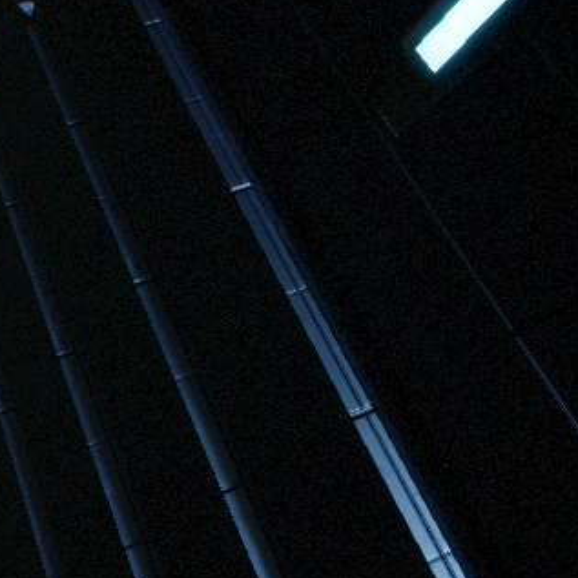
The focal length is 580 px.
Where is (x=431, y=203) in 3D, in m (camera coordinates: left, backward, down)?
(-0.69, -3.15, -0.41)

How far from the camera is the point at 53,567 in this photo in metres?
4.03

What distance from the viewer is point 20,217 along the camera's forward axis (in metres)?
4.76

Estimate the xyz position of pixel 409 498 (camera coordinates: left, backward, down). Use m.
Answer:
(-0.56, -2.81, 1.02)

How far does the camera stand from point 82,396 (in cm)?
409

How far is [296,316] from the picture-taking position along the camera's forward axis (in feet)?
10.5

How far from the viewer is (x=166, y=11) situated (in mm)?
4415

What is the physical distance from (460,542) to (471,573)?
0.15m

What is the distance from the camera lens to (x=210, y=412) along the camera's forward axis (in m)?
3.52

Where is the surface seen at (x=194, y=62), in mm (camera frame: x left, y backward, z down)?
(691, -4186, -1532)

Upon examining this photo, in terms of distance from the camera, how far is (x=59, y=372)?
418 centimetres

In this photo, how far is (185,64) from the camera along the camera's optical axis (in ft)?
13.1

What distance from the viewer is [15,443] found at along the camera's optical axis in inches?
175
